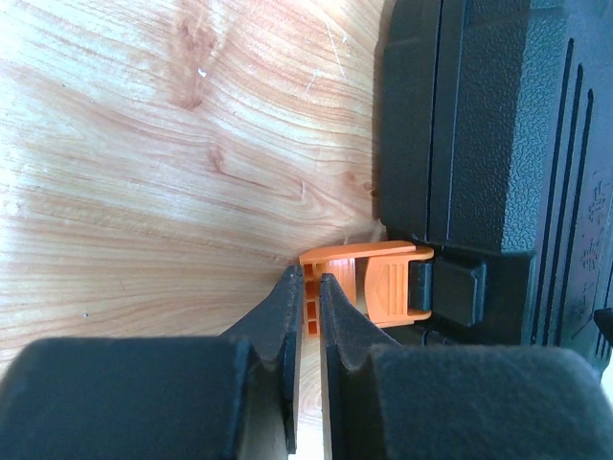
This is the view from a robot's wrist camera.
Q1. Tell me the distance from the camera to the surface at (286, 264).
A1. It's roughly 5.8 in from the lens.

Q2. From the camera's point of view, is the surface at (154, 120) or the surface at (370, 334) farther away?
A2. The surface at (154, 120) is the more distant one.

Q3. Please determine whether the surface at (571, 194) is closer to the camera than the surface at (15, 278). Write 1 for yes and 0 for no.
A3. 0

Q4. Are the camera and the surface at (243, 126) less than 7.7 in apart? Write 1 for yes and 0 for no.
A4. 1

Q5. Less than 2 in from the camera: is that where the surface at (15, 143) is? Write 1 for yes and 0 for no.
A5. 0

